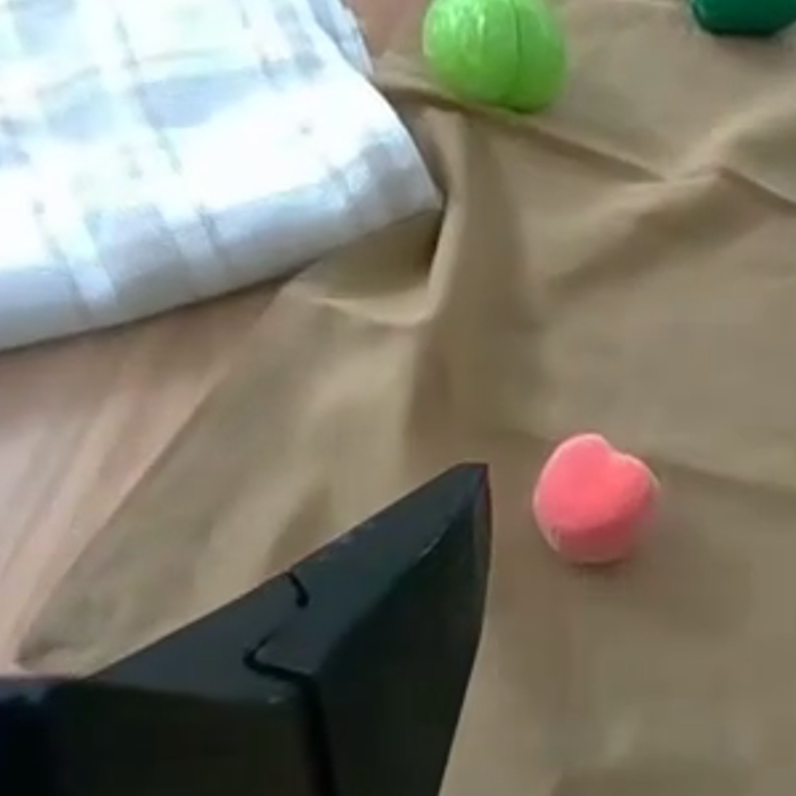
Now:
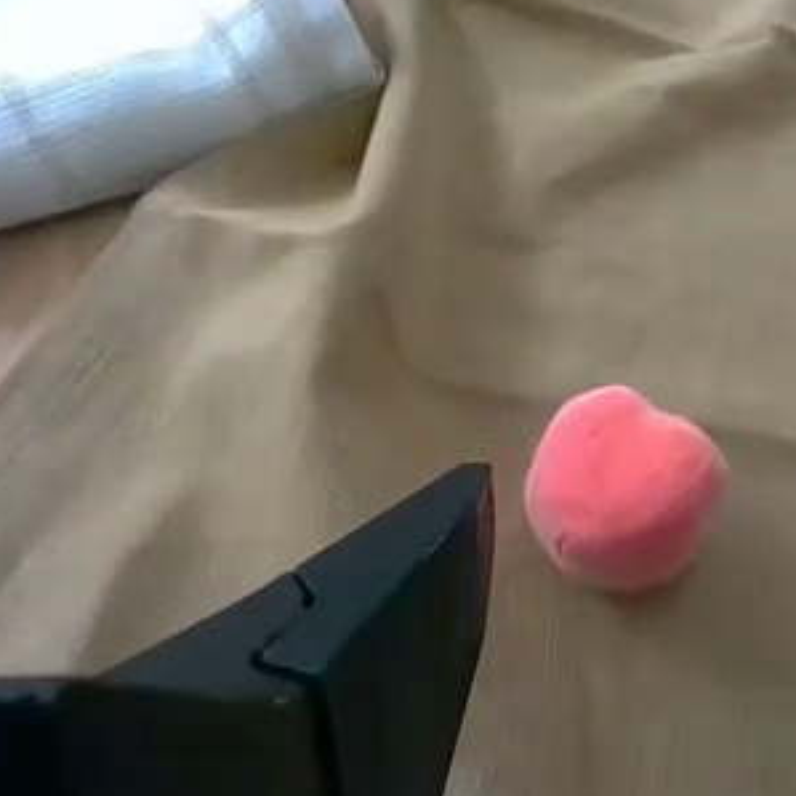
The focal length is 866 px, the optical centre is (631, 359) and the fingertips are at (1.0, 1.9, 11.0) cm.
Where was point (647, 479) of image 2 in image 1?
[608, 494]
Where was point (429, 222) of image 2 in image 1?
[472, 309]
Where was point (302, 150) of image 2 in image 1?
[390, 258]
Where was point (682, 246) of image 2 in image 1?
[648, 332]
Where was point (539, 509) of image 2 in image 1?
[541, 511]
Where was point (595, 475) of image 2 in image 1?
[575, 491]
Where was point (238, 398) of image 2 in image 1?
[350, 434]
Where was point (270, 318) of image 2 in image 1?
[374, 380]
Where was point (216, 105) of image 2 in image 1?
[334, 223]
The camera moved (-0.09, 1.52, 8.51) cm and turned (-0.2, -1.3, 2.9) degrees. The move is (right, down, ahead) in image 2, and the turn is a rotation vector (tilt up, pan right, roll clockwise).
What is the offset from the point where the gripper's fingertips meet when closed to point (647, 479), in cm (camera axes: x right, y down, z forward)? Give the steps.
Same point in image 1: (608, 494)
Lens distortion: small, but the parallax is too slight for a reliable depth
Estimated depth: about 13.3 cm
Right of the camera = (x - centre x) * depth / focal length = (647 - 631) * 13.3 / 866 = 0.2 cm
Down from the camera = (y - centre y) * depth / focal length = (479 - 359) * 13.3 / 866 = 1.8 cm
From the fingertips = (right, down, depth) - fingertips = (0.2, 1.8, 13.3) - (1.0, 1.9, 11.0) = (-0.8, -0.1, 2.3) cm
Between the fingers? no
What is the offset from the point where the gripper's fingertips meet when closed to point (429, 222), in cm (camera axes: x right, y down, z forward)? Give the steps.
Same point in image 1: (472, 309)
Lens distortion: small
With the camera's turn undone = (472, 309) rotated by (0.2, 1.3, -2.9) degrees = (490, 314)
Disparity in y = 314 - 222 = 92 px
Pixels from centre = 314 - 359 = -45 px
Depth = (focal length * move down - pixels from centre * move ahead) / disparity = (866 * 1.52 - (-45) * 8.51) / 92 = (1316.32 - (-382.95)) / 92 = 1699.27 / 92 = 18.5 cm
Right of the camera = (x - centre x) * depth / focal length = (429 - 631) * 18.5 / 866 = -4.3 cm
Down from the camera = (y - centre y) * depth / focal length = (222 - 359) * 18.5 / 866 = -2.9 cm
From the fingertips = (right, down, depth) - fingertips = (-4.3, -2.9, 18.5) - (1.0, 1.9, 11.0) = (-5.3, -4.8, 7.5) cm
Between the fingers? no
